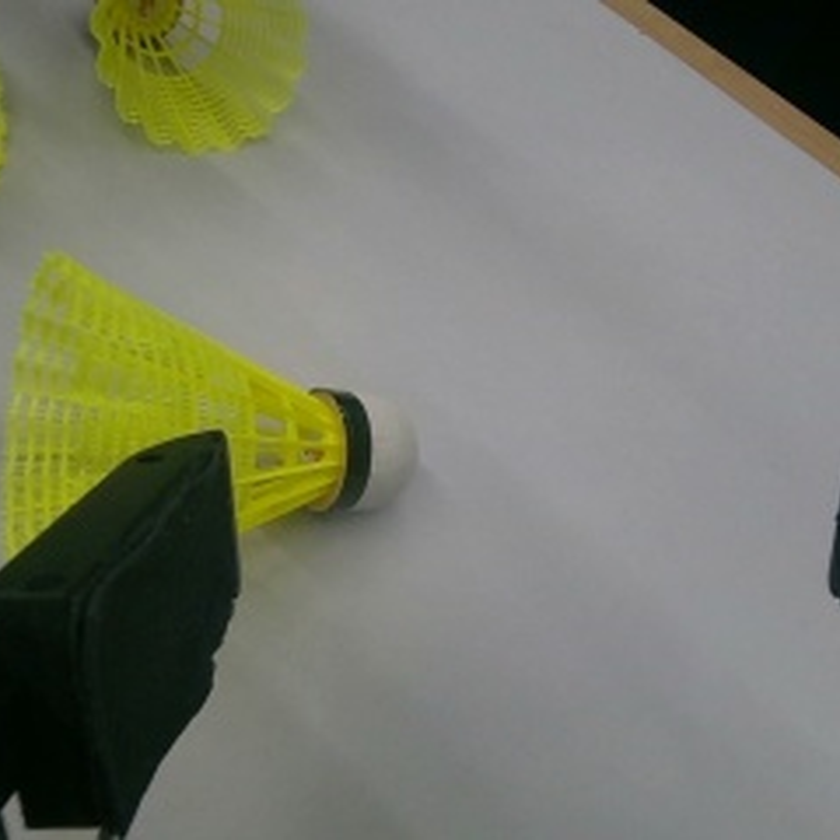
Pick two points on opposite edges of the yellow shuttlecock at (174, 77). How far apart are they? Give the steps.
True size ~ 6.0 cm
Endpoints: (103, 77), (295, 77)
Size in the image = 295 - 103 = 192 px
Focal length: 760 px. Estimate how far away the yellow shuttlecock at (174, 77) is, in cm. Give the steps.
Distance = focal length * true size / size in the image = 760 * 6.0 / 192 = 23.8 cm
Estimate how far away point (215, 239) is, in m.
0.22
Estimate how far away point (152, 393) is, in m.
0.14
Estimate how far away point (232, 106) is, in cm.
24.5
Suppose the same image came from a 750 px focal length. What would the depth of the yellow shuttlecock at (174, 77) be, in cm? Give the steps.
Distance = focal length * true size / size in the image = 750 * 6.0 / 192 = 23.4 cm
